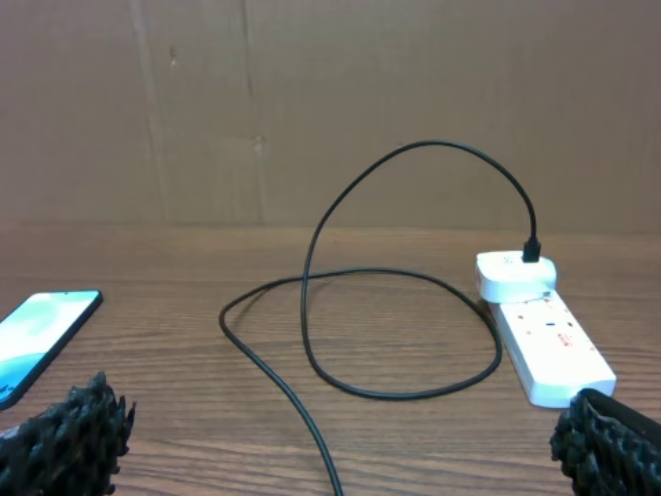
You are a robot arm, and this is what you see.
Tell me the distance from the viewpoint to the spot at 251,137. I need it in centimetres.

About 59.9 cm.

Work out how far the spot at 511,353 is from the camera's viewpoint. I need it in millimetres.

About 369 mm.

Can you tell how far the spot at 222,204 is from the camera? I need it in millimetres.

About 646 mm.

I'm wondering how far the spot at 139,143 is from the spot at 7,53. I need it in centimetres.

About 19.2 cm.

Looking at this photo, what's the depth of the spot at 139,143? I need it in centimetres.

About 62.3 cm.

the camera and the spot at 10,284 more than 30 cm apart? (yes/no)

Yes.

